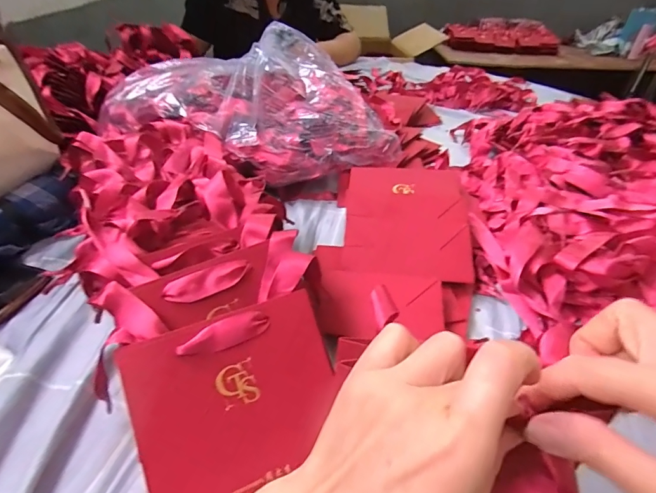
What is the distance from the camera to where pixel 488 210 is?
1.676ft

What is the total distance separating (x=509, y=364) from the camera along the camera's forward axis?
13.9 centimetres

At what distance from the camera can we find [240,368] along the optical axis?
27.0 centimetres

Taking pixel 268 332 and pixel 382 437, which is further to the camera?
pixel 268 332

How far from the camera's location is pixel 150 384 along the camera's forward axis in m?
0.252

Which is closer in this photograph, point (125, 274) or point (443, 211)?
point (125, 274)

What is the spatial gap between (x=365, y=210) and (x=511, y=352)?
322 millimetres

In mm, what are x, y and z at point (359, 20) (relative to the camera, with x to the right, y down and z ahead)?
(151, -1086, 1790)

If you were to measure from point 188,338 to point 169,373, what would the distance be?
0.026 meters

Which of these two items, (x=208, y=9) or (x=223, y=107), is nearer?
(x=223, y=107)

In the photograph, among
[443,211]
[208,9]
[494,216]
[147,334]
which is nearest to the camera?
[147,334]

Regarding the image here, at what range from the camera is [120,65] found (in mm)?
729

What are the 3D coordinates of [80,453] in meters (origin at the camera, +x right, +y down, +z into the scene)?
(-0.184, 0.154, 0.278)

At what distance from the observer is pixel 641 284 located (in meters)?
0.369

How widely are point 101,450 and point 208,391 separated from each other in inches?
4.01

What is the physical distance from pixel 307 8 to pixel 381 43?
2.311 feet

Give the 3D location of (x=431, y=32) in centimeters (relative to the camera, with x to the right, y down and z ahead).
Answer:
(48.0, -99.0, 172.5)

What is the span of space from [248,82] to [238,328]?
0.416 m

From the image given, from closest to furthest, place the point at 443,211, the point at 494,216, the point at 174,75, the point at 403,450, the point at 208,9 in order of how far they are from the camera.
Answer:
the point at 403,450 < the point at 443,211 < the point at 494,216 < the point at 174,75 < the point at 208,9

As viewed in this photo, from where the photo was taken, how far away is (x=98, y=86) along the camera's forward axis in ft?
2.201

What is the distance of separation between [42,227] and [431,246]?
464 millimetres

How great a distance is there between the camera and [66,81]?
2.142ft

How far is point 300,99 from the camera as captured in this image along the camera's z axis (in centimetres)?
59.2
